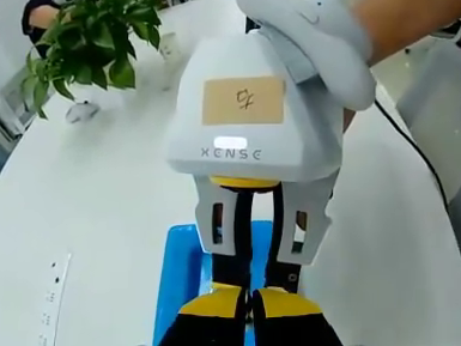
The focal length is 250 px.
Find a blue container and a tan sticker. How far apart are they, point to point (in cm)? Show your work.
Blue container: at (186, 274), depth ≈ 27.8 cm
Tan sticker: at (234, 101), depth ≈ 7.6 cm
Offset in the image plane ≈ 15.8 cm
Depth offset = 27.8 - 7.6 = 20.2 cm
Distance = √(offset in the image plane² + depth offset²) = √(15.8² + 20.2²) = 25.6 cm
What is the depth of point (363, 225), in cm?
28.5
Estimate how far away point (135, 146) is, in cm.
46.2
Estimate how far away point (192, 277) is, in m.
0.281
